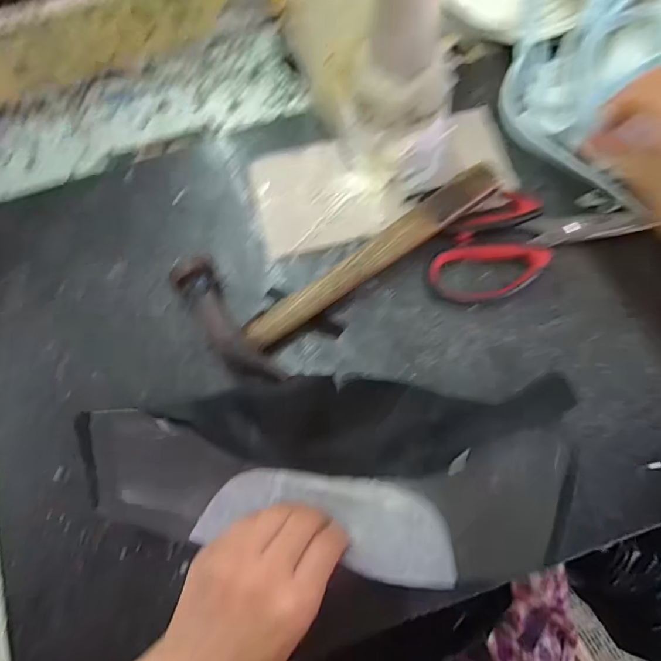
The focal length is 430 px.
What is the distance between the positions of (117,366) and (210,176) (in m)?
0.176

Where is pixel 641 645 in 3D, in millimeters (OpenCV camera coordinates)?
(583, 591, 807)

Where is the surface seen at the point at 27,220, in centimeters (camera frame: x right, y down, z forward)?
(-25.2, -9.2, 35.7)

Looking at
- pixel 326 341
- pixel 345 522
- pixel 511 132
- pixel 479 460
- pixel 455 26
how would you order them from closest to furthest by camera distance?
1. pixel 479 460
2. pixel 345 522
3. pixel 326 341
4. pixel 511 132
5. pixel 455 26

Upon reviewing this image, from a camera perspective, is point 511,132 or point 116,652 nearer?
point 116,652

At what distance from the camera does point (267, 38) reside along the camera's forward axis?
42.8 centimetres

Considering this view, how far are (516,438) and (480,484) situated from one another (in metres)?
0.035

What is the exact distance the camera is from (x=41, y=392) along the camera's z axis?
0.316 meters

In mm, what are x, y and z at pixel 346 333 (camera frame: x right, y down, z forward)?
(12, 2, 326)

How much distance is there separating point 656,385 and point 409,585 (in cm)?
22.4

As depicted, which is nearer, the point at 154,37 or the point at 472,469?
the point at 472,469

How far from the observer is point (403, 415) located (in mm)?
300

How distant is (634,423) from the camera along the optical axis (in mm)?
304

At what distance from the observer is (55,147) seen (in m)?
0.403

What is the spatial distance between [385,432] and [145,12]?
1.388 feet

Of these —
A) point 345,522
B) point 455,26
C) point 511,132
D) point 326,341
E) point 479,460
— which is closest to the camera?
point 479,460

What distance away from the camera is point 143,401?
1.039 ft

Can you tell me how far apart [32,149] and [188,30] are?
190mm

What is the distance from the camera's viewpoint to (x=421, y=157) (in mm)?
345

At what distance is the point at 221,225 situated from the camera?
1.148ft

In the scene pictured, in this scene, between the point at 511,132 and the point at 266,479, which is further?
the point at 511,132

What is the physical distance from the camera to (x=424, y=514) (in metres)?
0.273

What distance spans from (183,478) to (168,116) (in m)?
0.334
